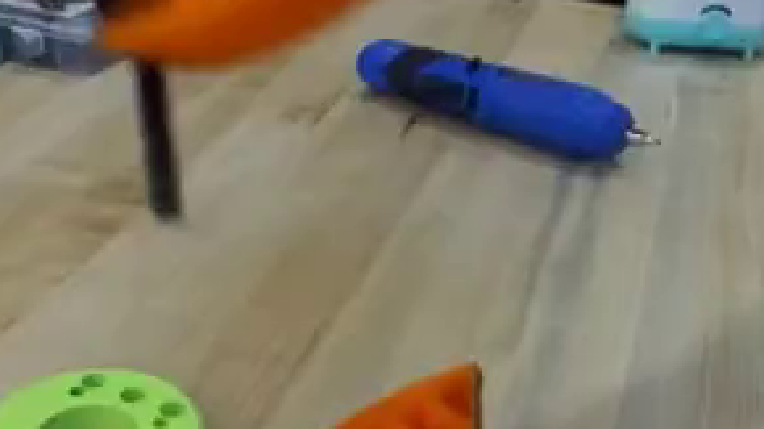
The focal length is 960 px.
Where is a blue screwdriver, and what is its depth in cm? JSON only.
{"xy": [549, 111], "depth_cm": 62.3}
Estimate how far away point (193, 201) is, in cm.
55.3
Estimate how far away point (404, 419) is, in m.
0.175
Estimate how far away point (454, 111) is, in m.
0.663
